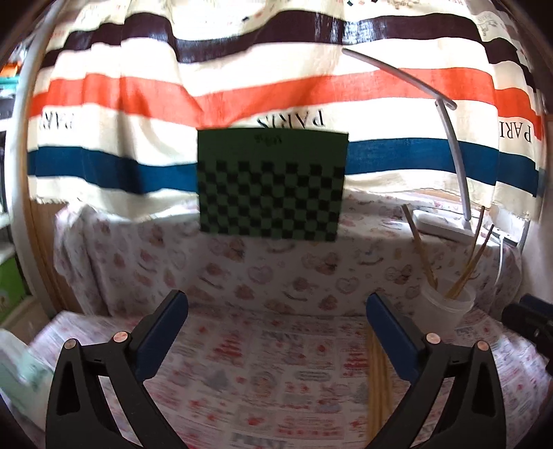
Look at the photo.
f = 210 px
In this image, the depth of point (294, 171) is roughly 22.7cm.
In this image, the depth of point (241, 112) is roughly 28.5cm.
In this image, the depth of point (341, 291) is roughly 30.9cm.
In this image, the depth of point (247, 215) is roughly 25.1cm.
